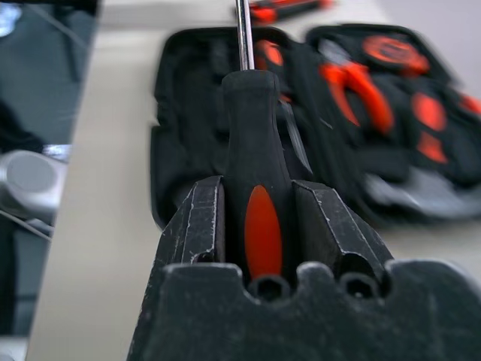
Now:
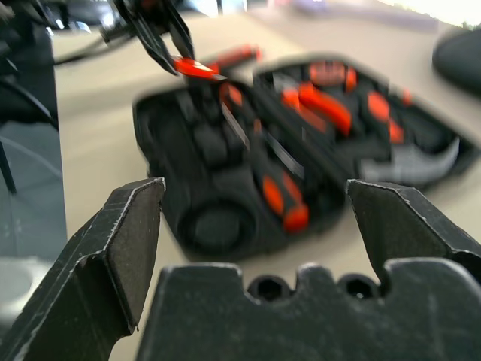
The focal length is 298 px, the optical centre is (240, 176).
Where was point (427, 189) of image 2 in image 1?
[434, 227]
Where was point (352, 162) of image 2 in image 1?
[364, 171]
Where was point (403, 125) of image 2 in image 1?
[449, 144]
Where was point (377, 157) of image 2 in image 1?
[396, 174]
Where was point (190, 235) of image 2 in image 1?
[172, 201]
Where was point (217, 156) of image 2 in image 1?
[228, 123]
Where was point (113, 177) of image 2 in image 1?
[128, 116]
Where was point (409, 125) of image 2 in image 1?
[455, 145]
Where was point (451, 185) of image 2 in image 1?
[469, 227]
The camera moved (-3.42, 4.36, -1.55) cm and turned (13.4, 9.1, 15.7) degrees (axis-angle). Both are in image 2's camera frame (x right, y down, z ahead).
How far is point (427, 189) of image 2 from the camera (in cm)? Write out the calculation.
Same point in image 1: (434, 227)
Lens distortion: small
With the camera's turn undone = (434, 227) rotated by (-13.4, -9.1, -15.7) degrees = (395, 247)
Disparity in y = 247 - 189 = 58 px
Pixels from centre = 247 - 176 = 71 px
Depth = (focal length × move down - pixels from centre × move ahead) / disparity = (298 × 4.36 - 71 × (-1.55)) / 58 = (1299.28 - (-110.05)) / 58 = 1409.33 / 58 = 24.3 cm
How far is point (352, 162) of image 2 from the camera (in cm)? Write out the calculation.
Same point in image 1: (364, 171)
Lens distortion: small
With the camera's turn undone = (364, 171) rotated by (-13.4, -9.1, -15.7) degrees = (317, 213)
Disparity in y = 213 - 162 = 51 px
Pixels from centre = 213 - 176 = 37 px
Depth = (focal length × move down - pixels from centre × move ahead) / disparity = (298 × 4.36 - 37 × (-1.55)) / 51 = (1299.28 - (-57.35)) / 51 = 1356.63 / 51 = 26.6 cm
